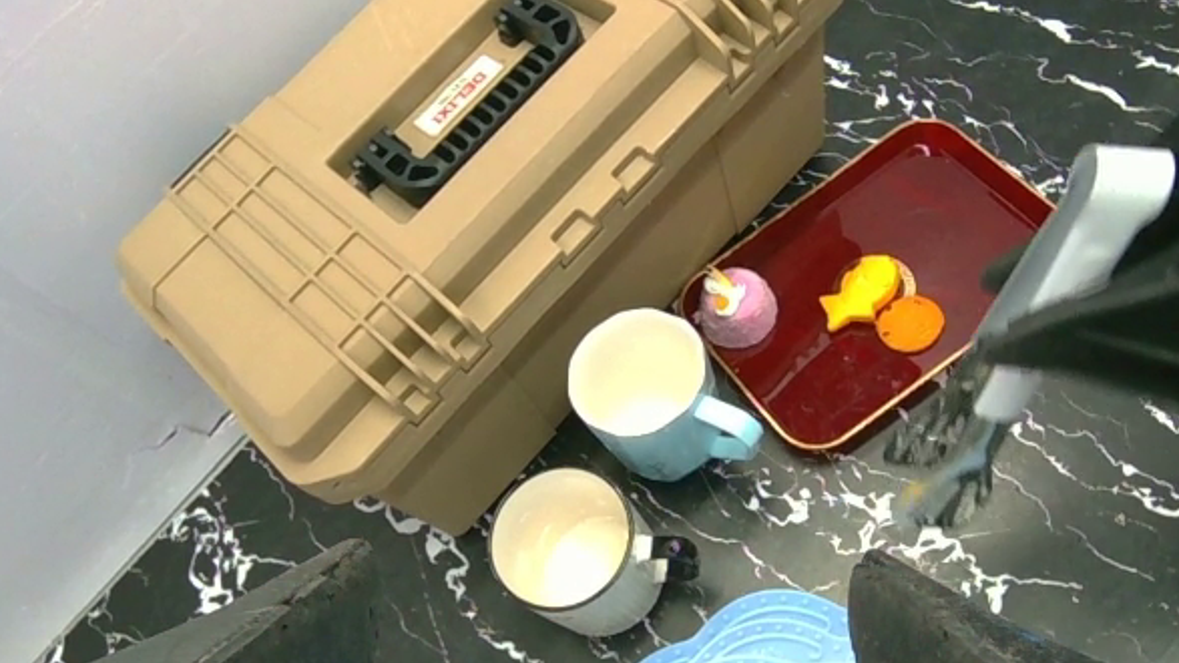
**Question:** In the image, to move the white mug at pixel column 585, row 561 to the dark-red tray at pixel column 926, row 203, is the direction down or up?
1) up
2) down
**Answer:** 1

**Question:** The pink cake stays where it is. Does the white mug at pixel column 585, row 561 need to move up or down in the image to get there?
1) up
2) down
**Answer:** 1

**Question:** Considering the location of the pink cake at pixel column 738, row 300, what displacement along the camera's left/right, up/down and forward/back would the light-blue mug at pixel column 643, row 386 need to reach it?
1) left by 7 cm, up by 7 cm and forward by 9 cm
2) right by 7 cm, down by 7 cm and forward by 9 cm
3) left by 7 cm, down by 7 cm and forward by 9 cm
4) right by 7 cm, up by 7 cm and forward by 9 cm
**Answer:** 4

**Question:** Moving the white mug at pixel column 585, row 561 toward the dark-red tray at pixel column 926, row 203: is that a move to the left or to the right in this view?
1) right
2) left
**Answer:** 1

**Question:** The pink cake narrower than 10 cm?
1) No
2) Yes
**Answer:** 2

